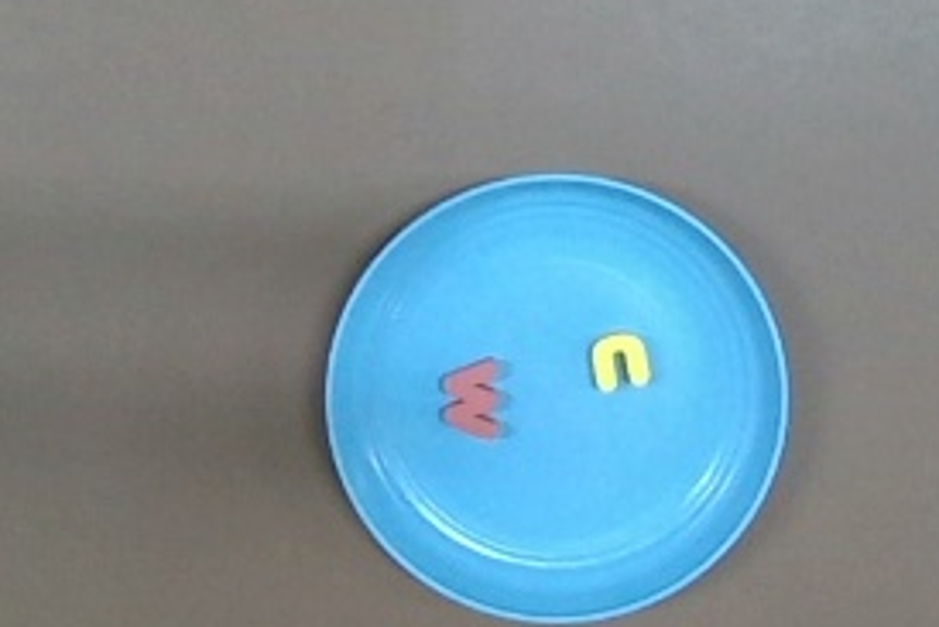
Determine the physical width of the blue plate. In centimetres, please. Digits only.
19.7
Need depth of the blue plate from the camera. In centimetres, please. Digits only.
58.5
